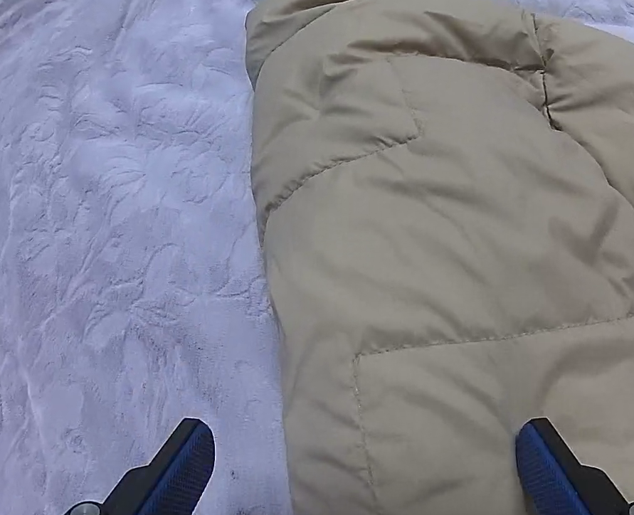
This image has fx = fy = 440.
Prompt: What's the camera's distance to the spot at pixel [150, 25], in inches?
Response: 15.2

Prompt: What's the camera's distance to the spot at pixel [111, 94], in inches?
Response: 12.9

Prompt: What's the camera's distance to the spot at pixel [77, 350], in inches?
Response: 9.0

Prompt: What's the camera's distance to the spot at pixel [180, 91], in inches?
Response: 12.7

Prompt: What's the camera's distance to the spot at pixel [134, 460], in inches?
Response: 7.6

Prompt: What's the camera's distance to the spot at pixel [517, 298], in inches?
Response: 4.6

